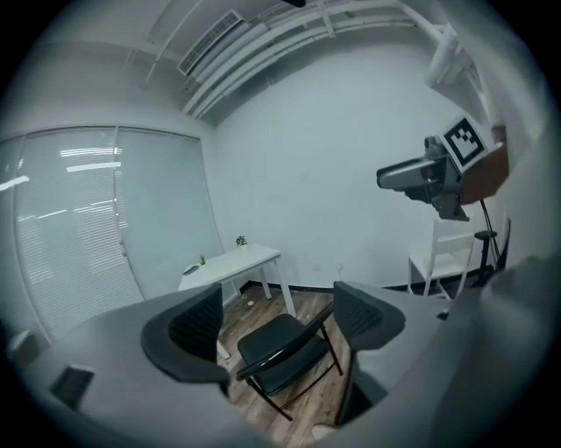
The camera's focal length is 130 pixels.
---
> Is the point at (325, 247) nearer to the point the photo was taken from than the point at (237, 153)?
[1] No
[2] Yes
2
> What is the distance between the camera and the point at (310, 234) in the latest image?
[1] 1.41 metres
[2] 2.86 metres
1
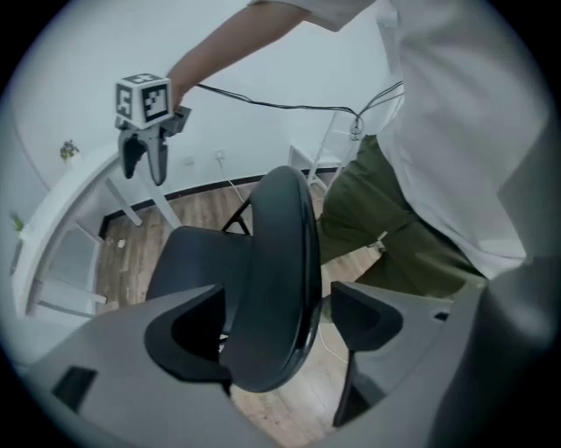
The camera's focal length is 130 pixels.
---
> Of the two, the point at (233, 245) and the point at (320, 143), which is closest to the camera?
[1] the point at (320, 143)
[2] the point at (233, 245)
2
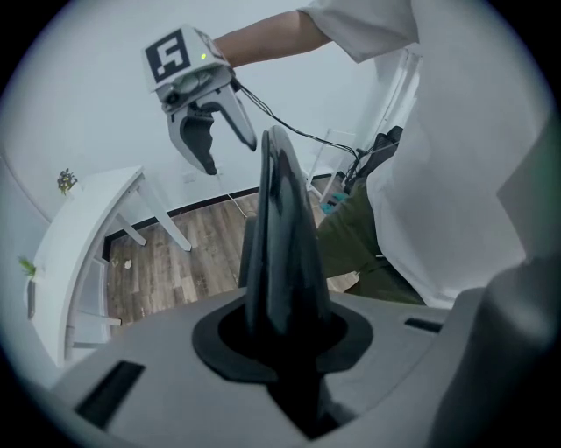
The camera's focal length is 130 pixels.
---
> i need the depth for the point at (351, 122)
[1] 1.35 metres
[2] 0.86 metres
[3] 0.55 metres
1
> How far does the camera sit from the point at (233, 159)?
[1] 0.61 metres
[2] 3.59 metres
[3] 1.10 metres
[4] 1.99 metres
3
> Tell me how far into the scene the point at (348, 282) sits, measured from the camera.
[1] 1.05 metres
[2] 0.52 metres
1
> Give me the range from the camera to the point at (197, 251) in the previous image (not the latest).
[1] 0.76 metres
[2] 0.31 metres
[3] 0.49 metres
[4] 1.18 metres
3
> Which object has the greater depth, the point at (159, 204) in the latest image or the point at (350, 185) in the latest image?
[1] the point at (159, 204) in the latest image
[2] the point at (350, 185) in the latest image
2
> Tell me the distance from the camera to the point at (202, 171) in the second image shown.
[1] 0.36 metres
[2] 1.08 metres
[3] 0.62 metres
2
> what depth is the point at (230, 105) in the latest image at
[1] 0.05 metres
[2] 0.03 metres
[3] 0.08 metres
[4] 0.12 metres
4
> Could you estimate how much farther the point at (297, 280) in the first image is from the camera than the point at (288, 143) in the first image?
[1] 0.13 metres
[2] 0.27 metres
2
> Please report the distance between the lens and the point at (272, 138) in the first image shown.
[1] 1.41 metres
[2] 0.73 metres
1
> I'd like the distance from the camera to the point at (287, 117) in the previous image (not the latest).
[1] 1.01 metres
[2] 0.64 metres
1
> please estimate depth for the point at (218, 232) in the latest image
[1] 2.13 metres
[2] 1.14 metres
2
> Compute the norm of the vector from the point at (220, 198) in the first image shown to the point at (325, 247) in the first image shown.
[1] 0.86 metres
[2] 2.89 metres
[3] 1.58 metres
3
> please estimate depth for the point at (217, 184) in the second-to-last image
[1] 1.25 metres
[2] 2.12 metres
1
